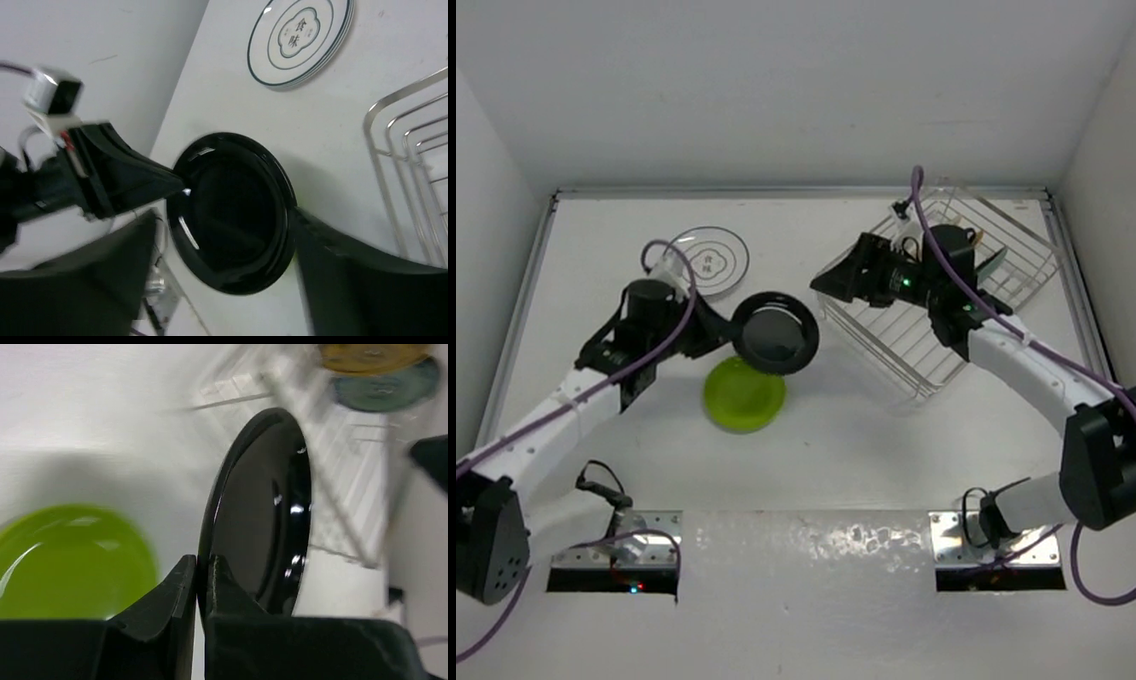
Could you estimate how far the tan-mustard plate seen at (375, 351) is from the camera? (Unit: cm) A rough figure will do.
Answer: 45
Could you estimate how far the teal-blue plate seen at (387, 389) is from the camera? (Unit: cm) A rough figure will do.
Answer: 48
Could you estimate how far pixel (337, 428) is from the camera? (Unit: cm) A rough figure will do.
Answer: 55
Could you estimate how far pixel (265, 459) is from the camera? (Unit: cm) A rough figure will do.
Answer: 21
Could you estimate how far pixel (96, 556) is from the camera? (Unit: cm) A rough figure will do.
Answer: 27
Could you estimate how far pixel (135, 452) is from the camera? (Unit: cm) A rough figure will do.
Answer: 30
